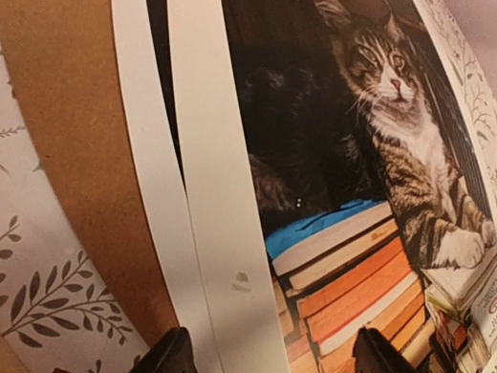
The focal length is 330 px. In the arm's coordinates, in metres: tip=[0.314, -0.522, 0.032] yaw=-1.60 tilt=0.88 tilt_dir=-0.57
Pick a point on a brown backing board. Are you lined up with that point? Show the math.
Brown backing board: pixel (51, 2)
Where the gripper would land if lowered straight down: (237, 332)
Error right in the picture ≈ -0.094 m
Error up in the picture ≈ 0.124 m
Picture right, in the arm's axes = (cos(yaw), sin(yaw)) = (cos(-1.60), sin(-1.60)) = (-0.029, -1.000)
Picture up, in the arm's axes = (-sin(yaw), cos(yaw)) = (1.000, -0.029)
Move = error right · picture right + error up · picture up = -0.094 · (-0.029, -1.000) + 0.124 · (1.000, -0.029) = (0.127, 0.090) m
Target = tip + move = (0.314, -0.522) + (0.127, 0.090) = (0.441, -0.432) m
Distance to move = √(0.127² + 0.090²) = 0.156 m
Lined up (within 0.02 m)? 0.156 ≥ 0.02, so no
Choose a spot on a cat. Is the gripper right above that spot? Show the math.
Cat: pixel (445, 231)
Where the gripper would land if lowered straight down: (237, 332)
Error right in the picture ≈ 0.155 m
Error up in the picture ≈ 0.046 m
Picture right, in the arm's axes = (cos(yaw), sin(yaw)) = (cos(-1.60), sin(-1.60)) = (-0.029, -1.000)
Picture up, in the arm's axes = (-sin(yaw), cos(yaw)) = (1.000, -0.029)
Move = error right · picture right + error up · picture up = 0.155 · (-0.029, -1.000) + 0.046 · (1.000, -0.029) = (0.042, -0.156) m
Target = tip + move = (0.314, -0.522) + (0.042, -0.156) = (0.356, -0.678) m
Distance to move = √(0.042² + (-0.156)²) = 0.162 m
Lined up (within 0.02 m)? 0.162 ≥ 0.02, so no
